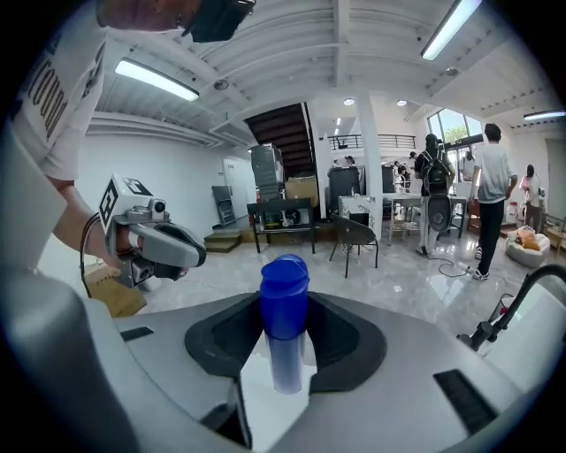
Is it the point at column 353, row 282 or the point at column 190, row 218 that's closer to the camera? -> The point at column 353, row 282
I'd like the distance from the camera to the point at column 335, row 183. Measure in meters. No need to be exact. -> 2.3 m
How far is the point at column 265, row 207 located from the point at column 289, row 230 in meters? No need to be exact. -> 0.5 m
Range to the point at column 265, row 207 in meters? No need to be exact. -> 2.0 m
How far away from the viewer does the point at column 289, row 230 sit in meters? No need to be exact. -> 2.1 m
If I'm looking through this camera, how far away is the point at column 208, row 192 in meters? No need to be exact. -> 3.1 m
